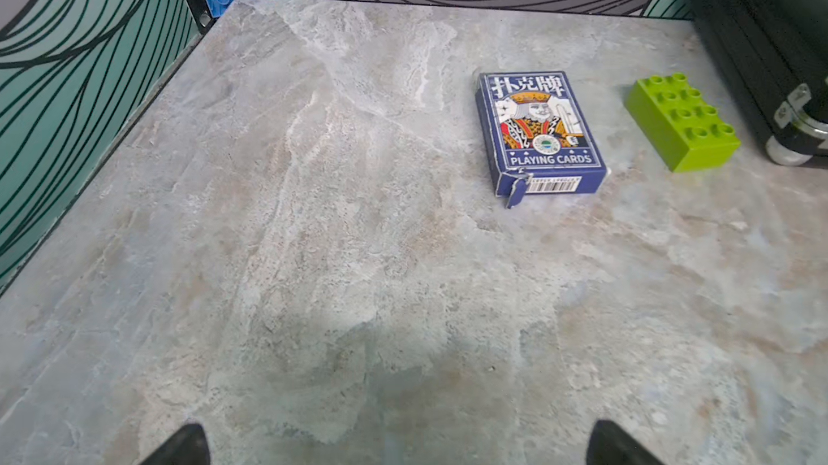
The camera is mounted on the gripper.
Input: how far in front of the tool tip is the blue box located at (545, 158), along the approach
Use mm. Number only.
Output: 151
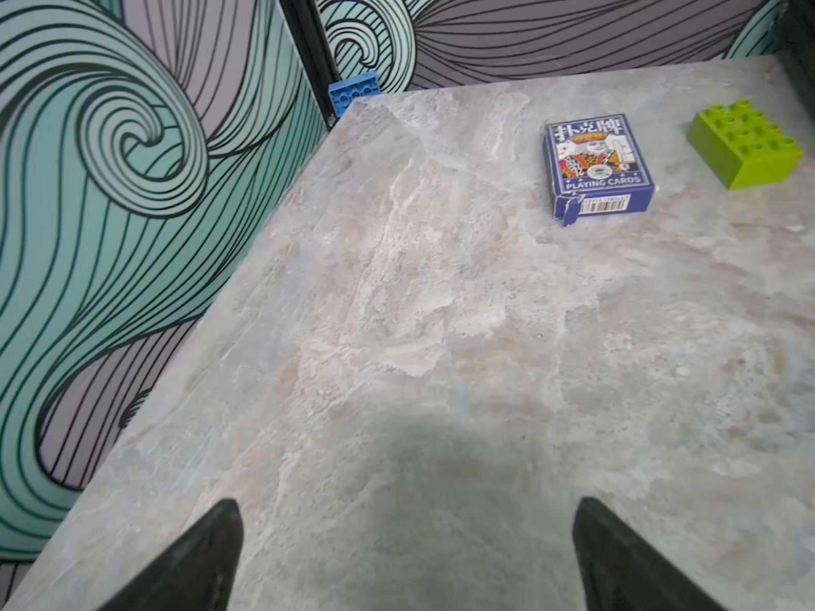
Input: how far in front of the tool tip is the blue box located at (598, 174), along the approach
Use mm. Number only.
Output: 199
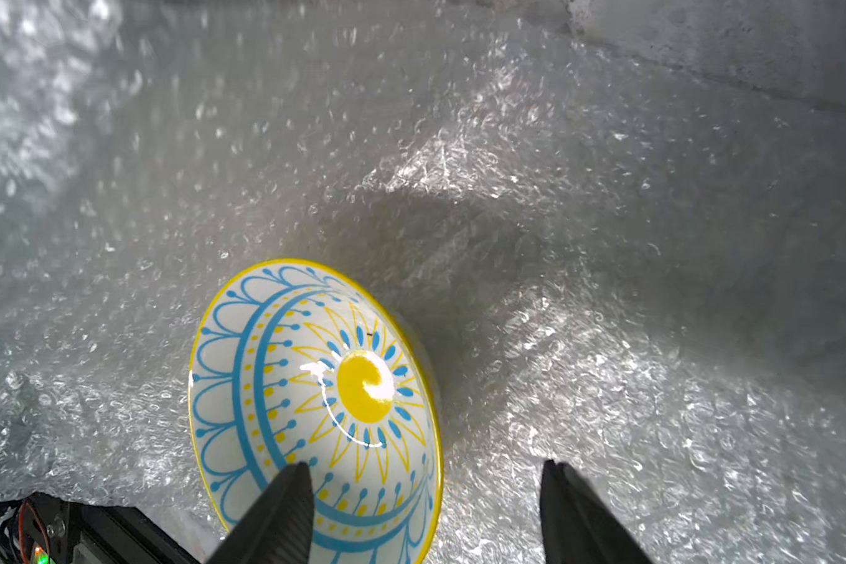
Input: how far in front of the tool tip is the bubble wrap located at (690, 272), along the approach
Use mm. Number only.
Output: 68
